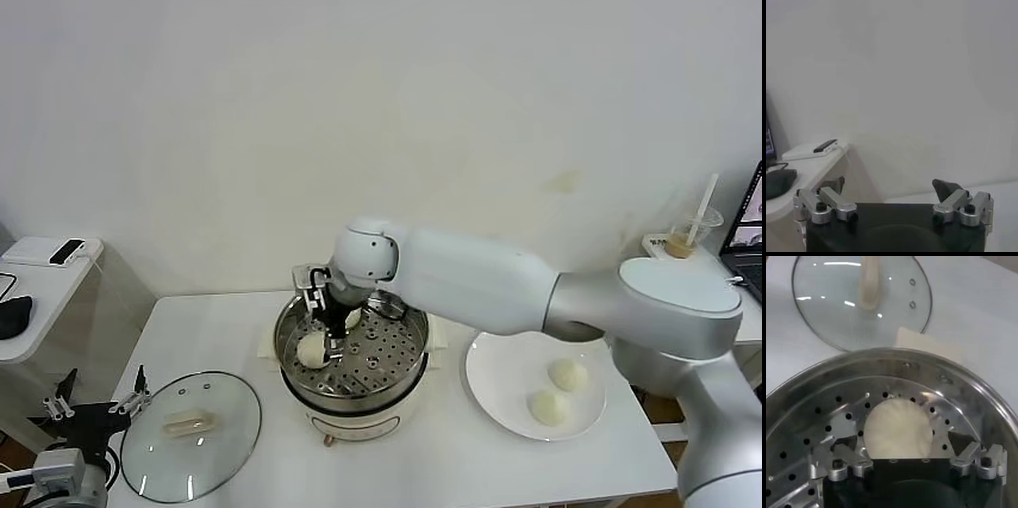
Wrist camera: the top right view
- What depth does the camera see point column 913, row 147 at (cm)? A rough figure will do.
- Roughly 65 centimetres.
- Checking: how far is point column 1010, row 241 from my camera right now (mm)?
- Roughly 447 millimetres.
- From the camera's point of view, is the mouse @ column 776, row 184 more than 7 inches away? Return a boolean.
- True
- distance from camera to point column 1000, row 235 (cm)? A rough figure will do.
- Roughly 47 centimetres.
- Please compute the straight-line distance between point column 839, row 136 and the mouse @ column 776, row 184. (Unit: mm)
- Roughly 278 millimetres.
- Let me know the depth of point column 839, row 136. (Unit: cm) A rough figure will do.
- Roughly 69 centimetres.
